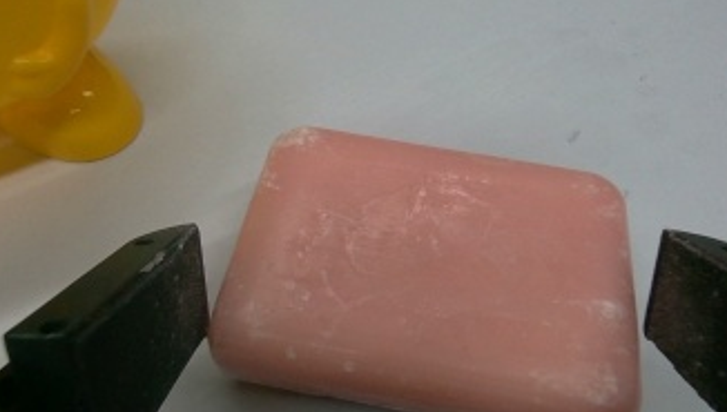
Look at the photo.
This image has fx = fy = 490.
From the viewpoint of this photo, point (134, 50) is 15.6 centimetres away.
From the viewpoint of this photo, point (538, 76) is 15.3 centimetres away.
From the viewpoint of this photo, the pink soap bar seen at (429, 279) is 8.6 centimetres away.
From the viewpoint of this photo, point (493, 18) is 16.6 centimetres away.
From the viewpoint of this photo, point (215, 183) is 13.1 centimetres away.
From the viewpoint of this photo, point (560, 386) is 7.8 centimetres away.
